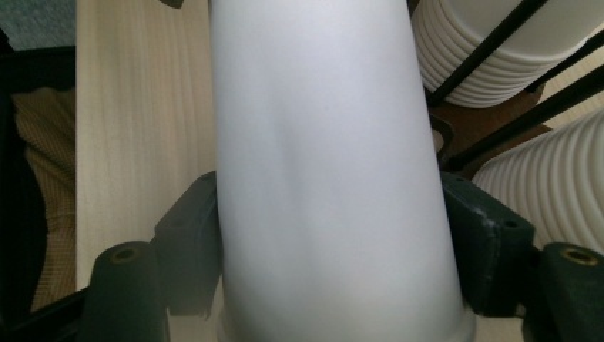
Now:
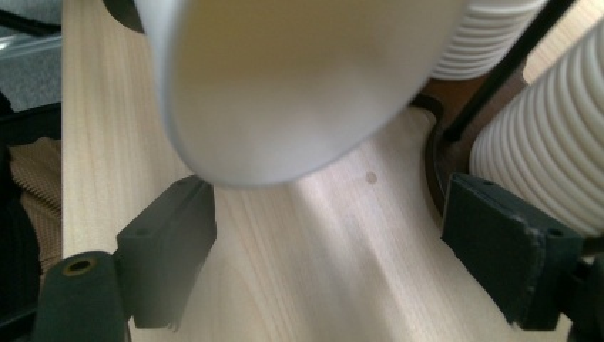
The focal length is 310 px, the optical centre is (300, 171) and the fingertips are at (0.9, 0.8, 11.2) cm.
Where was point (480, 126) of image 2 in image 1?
[486, 160]
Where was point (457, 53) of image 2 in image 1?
[477, 86]
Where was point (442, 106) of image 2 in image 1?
[452, 131]
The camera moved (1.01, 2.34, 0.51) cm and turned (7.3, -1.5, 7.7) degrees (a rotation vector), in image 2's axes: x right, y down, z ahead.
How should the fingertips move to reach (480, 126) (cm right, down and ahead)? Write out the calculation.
In image 1: (486, 160)
Lens distortion: small
Corrected for the turn = (486, 160) rotated by (-7.3, 1.5, -7.7) degrees = (496, 174)
Shift in y = 174 − 126 = 48 px
Pixels from centre = 174 − 171 = 3 px
Depth = (focal length × move down − pixels from centre × move ahead) / shift = (310 × 2.34 − 3 × 0.51) / 48 = (725.4 − 1.53) / 48 = 723.87 / 48 = 15.1 cm
Right of the camera = (x − centre x) × depth / focal length = (480 − 300) × 15.1 / 310 = 8.8 cm
Down from the camera = (y − centre y) × depth / focal length = (126 − 171) × 15.1 / 310 = -2.2 cm
From the fingertips = (right, down, depth) − fingertips = (8.8, -2.2, 15.1) − (0.9, 0.8, 11.2) = (7.9, -3.0, 3.9) cm
Would the fingertips close on that exact spot? no
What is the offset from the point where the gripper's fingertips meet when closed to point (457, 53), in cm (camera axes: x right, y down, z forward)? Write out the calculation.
In image 1: (477, 86)
Lens distortion: small
Corrected for the turn = (477, 86) rotated by (-7.3, 1.5, -7.7) degrees = (472, 103)
Shift in y = 103 − 53 = 50 px
Pixels from centre = 103 − 171 = -68 px
Depth = (focal length × move down − pixels from centre × move ahead) / shift = (310 × 2.34 − (-68) × 0.51) / 50 = (725.4 − (-34.68)) / 50 = 760.08 / 50 = 15.2 cm
Right of the camera = (x − centre x) × depth / focal length = (457 − 300) × 15.2 / 310 = 7.7 cm
Down from the camera = (y − centre y) × depth / focal length = (53 − 171) × 15.2 / 310 = -5.8 cm
From the fingertips = (right, down, depth) − fingertips = (7.7, -5.8, 15.2) − (0.9, 0.8, 11.2) = (6.8, -6.6, 4.0) cm
Would the fingertips close on that exact spot? no
